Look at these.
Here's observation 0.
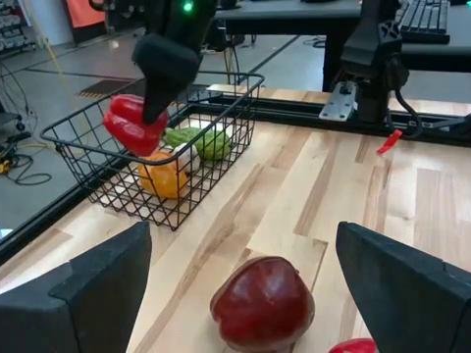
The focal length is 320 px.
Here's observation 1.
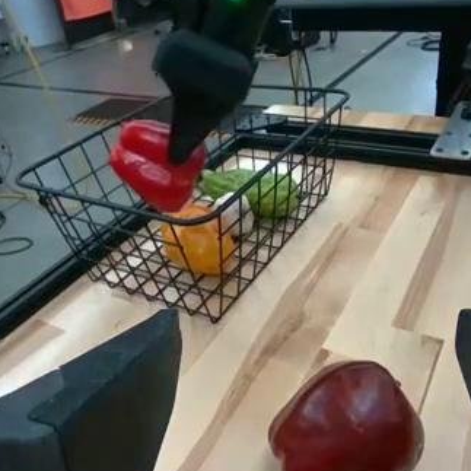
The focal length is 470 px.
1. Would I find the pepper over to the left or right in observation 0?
left
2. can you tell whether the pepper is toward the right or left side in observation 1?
left
